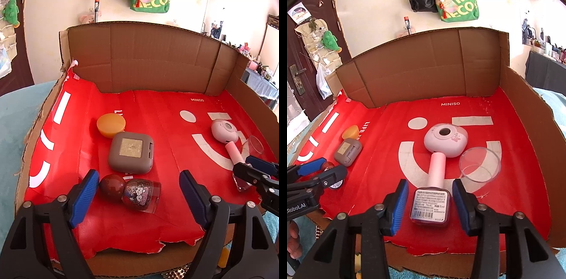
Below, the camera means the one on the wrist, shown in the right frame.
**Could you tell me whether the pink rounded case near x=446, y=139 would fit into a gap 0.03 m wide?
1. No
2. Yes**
1

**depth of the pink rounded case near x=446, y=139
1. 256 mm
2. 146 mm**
2

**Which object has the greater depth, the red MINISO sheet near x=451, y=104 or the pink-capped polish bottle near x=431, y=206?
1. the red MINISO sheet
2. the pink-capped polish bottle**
1

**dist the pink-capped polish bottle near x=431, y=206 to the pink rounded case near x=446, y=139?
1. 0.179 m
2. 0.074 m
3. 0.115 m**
2

